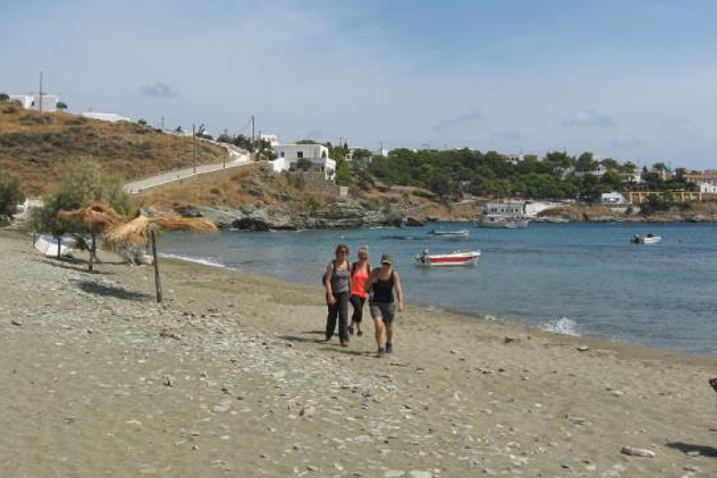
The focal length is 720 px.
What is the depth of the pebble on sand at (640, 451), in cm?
776.6
